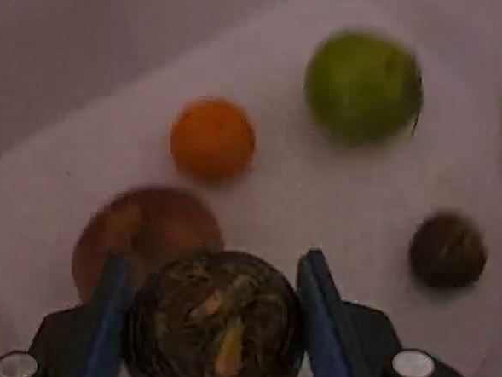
Q: If this photo were printed on clear film and viewed from the front, would the brown fruit at (135, 234) be on the left or right of the orange fruit at (212, 141)?
A: left
Q: To push the small dark fruit at (448, 252) off the nearer of the photo's left and right edges, which side of it do I poke, right or left?
A: left
Q: Scanning the image from right to left, is the small dark fruit at (448, 252) passed before the orange fruit at (212, 141)?
A: yes
